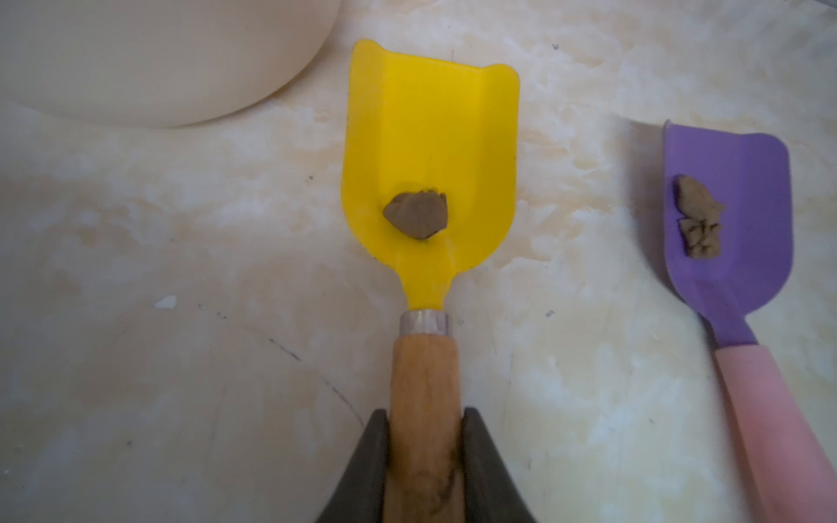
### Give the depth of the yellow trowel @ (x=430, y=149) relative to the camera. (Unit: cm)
The yellow trowel @ (x=430, y=149) sits about 12.6 cm away.

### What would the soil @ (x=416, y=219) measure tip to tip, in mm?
It's 25 mm long.

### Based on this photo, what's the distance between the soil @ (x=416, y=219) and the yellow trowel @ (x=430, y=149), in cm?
approx 3.1 cm

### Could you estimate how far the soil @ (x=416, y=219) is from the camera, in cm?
Looks like 11.7 cm.

